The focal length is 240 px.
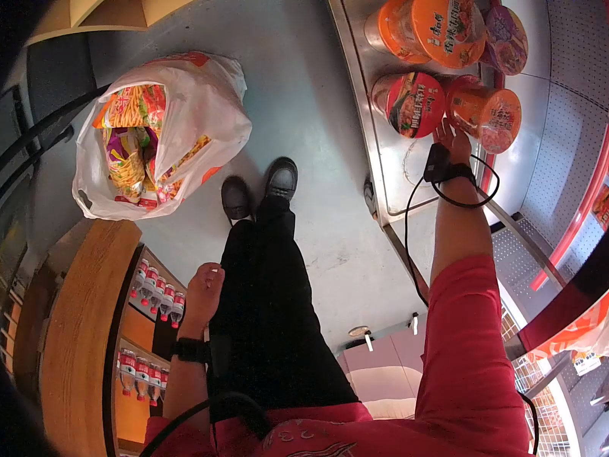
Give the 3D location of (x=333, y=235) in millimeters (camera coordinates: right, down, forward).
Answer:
(114, 27, 935)

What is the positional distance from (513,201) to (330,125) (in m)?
0.90

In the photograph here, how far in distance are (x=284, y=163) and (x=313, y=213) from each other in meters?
0.23

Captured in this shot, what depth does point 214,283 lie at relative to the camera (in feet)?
1.24

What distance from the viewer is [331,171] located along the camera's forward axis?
758 mm

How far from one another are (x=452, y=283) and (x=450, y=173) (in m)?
0.18

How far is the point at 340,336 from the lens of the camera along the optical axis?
5.648ft

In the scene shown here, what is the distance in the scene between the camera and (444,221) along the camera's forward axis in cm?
27.3

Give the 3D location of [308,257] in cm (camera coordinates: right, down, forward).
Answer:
(1.8, 12.5, 100.2)

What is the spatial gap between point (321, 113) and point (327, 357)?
2.074 ft

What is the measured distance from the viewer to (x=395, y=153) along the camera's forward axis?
0.54 meters

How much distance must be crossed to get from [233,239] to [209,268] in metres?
0.31

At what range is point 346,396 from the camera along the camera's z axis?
0.40 metres

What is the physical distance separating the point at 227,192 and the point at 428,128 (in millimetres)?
594

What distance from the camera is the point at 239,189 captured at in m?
0.71

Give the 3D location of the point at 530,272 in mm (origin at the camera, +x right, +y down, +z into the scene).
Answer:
(1074, 222, 710)

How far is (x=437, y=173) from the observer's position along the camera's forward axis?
0.30m

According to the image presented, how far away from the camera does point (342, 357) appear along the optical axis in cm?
172.8
